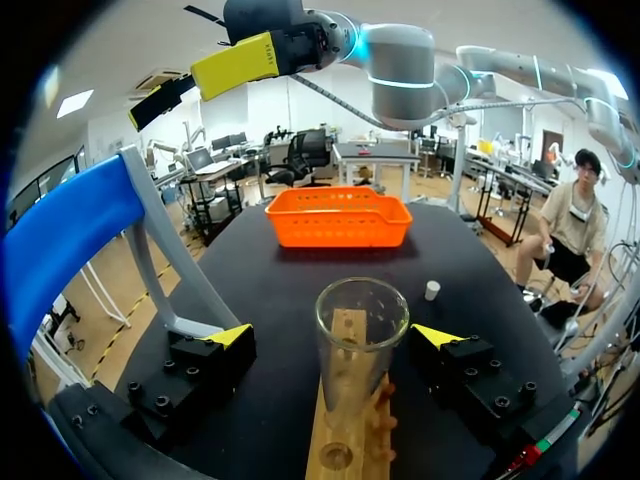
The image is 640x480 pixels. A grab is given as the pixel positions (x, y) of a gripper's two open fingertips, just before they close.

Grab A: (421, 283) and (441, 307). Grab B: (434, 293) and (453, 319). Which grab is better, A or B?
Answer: A

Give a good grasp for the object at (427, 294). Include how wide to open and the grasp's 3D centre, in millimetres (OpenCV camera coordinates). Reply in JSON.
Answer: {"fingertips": [[418, 291], [442, 299]], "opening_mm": 42, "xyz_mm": [159, 72, 307]}

